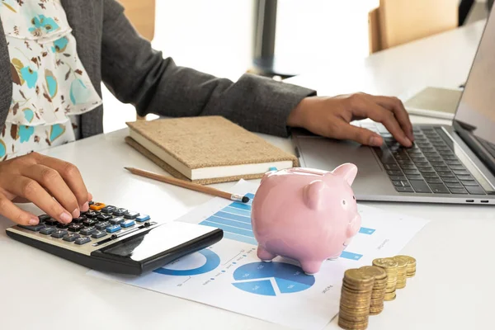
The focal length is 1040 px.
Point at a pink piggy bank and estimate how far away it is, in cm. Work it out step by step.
Pixel: (305, 214)
Opposite edges: (256, 238), (352, 191)
Span in pixels = √((352 - 256)² + (238 - 191)²) = 107 px
Real span ≈ 9.4 cm
Depth = focal length · real span / span in pixels = 1040 · 9.4 / 107 = 91.4 cm
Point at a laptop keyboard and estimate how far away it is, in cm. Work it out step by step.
Pixel: (425, 163)
Opposite edges: (362, 125), (484, 191)
Span in pixels = √((484 - 362)² + (191 - 125)²) = 139 px
Real span ≈ 16.3 cm
Depth = focal length · real span / span in pixels = 1040 · 16.3 / 139 = 122.0 cm
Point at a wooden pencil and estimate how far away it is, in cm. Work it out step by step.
Pixel: (188, 186)
Opposite edges: (124, 167), (247, 200)
Span in pixels = √((247 - 124)² + (200 - 167)²) = 127 px
Real span ≈ 13.9 cm
Depth = focal length · real span / span in pixels = 1040 · 13.9 / 127 = 113.8 cm
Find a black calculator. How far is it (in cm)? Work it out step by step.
Pixel: (117, 239)
Opposite edges: (7, 233), (218, 241)
Span in pixels = √((218 - 7)² + (241 - 233)²) = 211 px
Real span ≈ 19.5 cm
Depth = focal length · real span / span in pixels = 1040 · 19.5 / 211 = 96.1 cm
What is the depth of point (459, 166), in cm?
123.3
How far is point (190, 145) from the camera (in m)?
1.219
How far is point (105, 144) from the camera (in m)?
1.296
